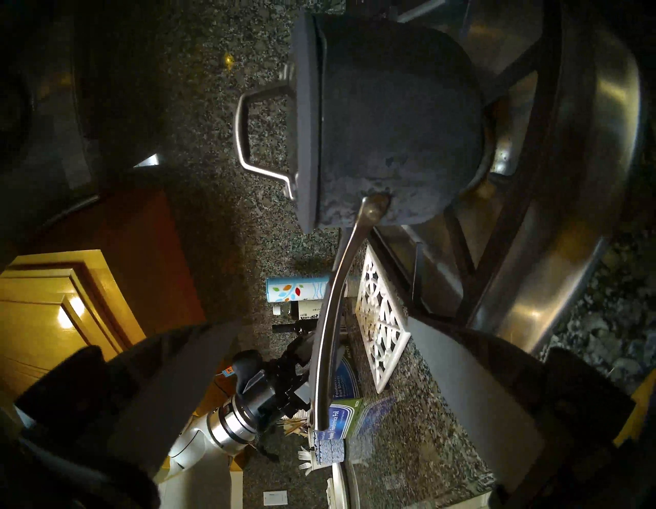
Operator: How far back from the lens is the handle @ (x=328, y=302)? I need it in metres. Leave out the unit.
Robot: 0.168
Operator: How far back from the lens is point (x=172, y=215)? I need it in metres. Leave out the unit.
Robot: 0.623
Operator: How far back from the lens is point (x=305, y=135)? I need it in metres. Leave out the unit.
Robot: 0.118
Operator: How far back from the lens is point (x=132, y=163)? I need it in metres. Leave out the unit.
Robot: 0.534
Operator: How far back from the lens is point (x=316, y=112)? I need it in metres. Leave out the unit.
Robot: 0.110
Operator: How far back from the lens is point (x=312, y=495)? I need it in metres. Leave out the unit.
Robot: 1.009
